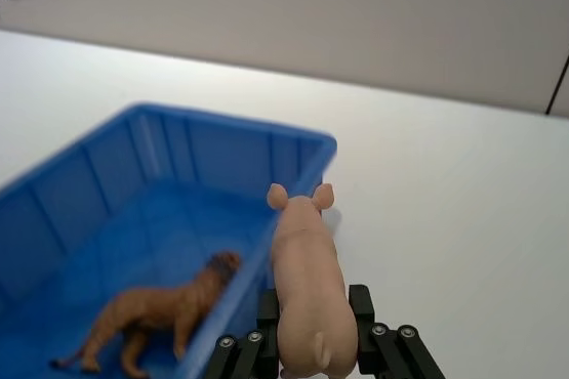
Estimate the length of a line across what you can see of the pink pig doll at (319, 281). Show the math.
Physical size ≈ 2.7 cm
Opposite edges: (275, 285), (344, 280)
Size in the image = √((344 − 275)² + (285 − 280)²) = 69 px
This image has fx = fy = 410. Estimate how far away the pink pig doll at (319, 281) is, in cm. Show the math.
Depth = focal length × physical size ÷ size in the image = 410 × 2.7 ÷ 69 = 16.0 cm
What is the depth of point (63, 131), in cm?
44.9
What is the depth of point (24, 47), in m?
0.660
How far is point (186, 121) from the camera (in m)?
0.329
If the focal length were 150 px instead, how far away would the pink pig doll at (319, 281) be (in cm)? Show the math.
Depth = focal length × physical size ÷ size in the image = 150 × 2.7 ÷ 69 = 5.9 cm
